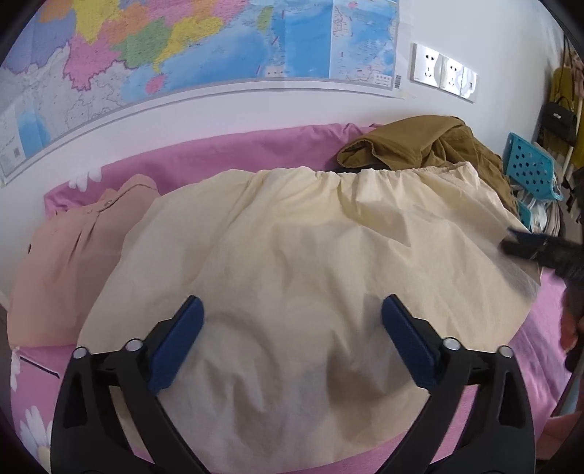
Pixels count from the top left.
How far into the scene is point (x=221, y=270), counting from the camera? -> approx. 12.7 cm
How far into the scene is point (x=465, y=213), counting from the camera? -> approx. 18.9 cm
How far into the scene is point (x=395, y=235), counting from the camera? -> approx. 15.1 cm
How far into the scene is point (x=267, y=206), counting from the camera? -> approx. 16.6 cm
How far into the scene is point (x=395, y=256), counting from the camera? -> approx. 13.1 cm
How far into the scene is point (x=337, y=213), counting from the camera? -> approx. 18.2 cm
